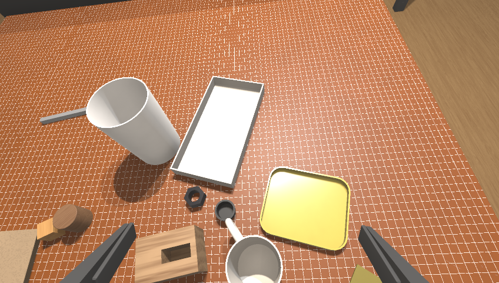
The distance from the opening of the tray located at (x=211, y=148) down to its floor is 2 cm.
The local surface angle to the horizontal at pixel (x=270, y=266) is 0°.
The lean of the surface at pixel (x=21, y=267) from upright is 66°.
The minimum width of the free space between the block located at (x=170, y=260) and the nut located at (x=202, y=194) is 4 cm.
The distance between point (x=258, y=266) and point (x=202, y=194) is 15 cm.
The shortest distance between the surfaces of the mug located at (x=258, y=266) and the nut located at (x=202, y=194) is 7 cm.
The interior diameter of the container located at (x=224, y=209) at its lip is 3 cm.
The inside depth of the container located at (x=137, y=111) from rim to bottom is 14 cm.
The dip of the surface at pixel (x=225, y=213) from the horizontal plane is 0°.
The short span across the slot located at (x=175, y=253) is 2 cm.
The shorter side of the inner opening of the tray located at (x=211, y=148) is 12 cm.
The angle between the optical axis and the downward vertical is 29°.
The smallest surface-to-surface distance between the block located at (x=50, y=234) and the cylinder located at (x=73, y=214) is 1 cm.
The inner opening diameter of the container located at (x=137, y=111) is 9 cm.
